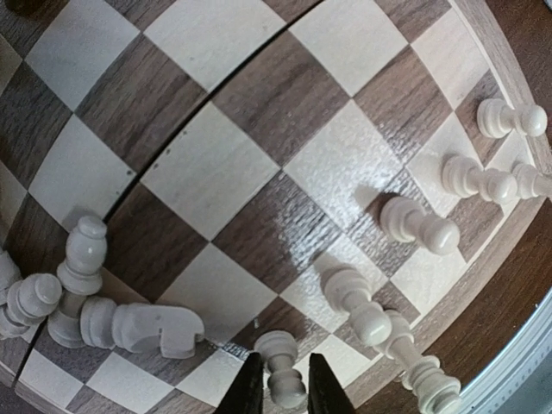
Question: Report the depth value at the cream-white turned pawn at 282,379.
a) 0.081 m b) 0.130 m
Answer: a

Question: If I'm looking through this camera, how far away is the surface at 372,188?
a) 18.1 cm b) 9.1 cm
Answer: b

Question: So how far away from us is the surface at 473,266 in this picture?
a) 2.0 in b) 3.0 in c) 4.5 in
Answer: c

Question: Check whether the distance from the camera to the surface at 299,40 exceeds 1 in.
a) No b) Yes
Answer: b

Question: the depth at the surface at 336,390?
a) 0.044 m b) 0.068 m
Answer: b

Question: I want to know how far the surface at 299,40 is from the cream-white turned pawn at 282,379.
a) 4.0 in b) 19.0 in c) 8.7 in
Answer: a

